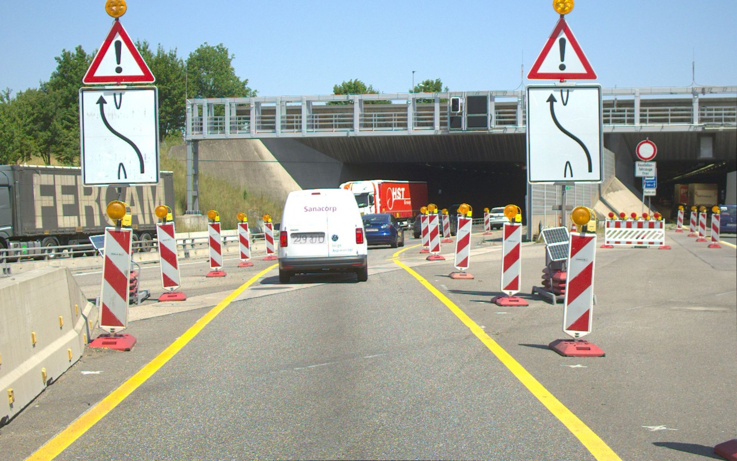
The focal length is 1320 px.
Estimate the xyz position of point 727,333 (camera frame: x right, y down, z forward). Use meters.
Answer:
(4.55, 1.34, 16.53)

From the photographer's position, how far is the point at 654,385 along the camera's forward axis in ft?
38.3

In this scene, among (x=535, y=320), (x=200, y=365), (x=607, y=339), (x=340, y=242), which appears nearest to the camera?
(x=200, y=365)

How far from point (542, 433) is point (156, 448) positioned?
2661 mm

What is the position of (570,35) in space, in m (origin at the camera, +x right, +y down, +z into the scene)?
(3.34, -3.09, 21.50)

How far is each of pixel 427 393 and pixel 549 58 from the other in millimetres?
11603

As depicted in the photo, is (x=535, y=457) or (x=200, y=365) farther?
(x=200, y=365)

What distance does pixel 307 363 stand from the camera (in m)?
13.0

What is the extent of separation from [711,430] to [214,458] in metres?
3.62

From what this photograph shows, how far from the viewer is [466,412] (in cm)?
1007

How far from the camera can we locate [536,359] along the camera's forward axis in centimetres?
1361

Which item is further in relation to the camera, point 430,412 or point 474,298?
point 474,298

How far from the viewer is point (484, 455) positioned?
836cm

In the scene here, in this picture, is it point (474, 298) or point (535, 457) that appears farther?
point (474, 298)

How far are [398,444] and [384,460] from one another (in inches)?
22.6

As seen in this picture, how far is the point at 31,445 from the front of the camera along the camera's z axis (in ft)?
27.8

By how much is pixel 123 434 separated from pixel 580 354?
588 centimetres

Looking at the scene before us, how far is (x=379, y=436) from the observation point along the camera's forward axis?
894 cm

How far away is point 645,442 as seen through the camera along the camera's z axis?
8929 millimetres

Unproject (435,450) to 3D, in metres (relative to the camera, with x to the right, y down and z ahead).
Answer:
(0.45, 1.44, 8.51)

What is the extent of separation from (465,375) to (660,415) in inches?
103

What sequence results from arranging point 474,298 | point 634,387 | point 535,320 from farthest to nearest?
point 474,298
point 535,320
point 634,387

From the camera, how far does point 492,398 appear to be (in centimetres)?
1070
